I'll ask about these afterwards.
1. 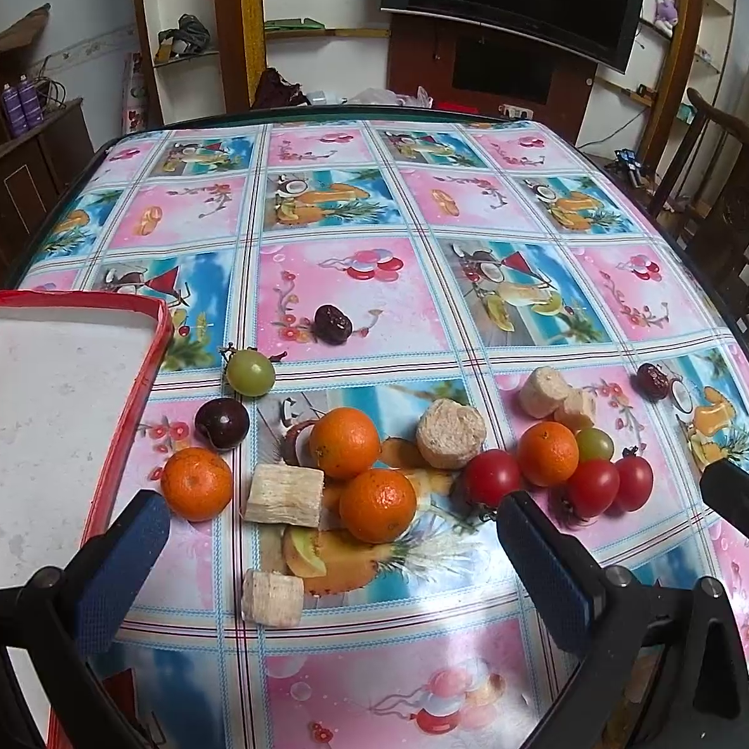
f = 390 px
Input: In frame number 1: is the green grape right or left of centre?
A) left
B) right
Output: A
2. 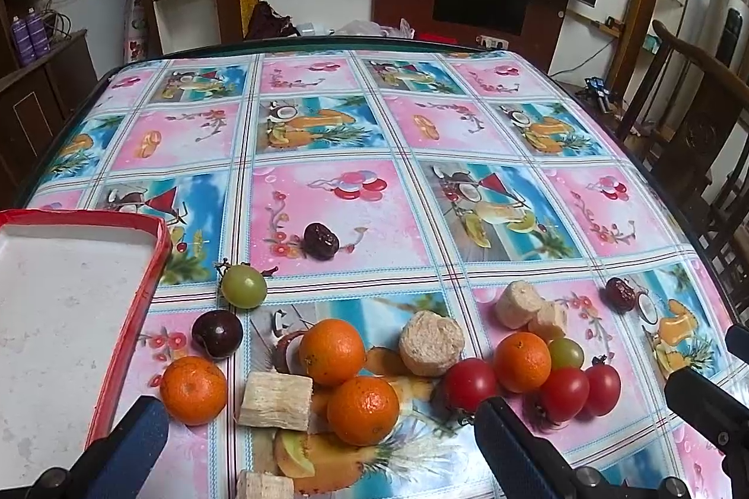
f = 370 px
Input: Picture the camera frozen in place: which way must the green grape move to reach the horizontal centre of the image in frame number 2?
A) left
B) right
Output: B
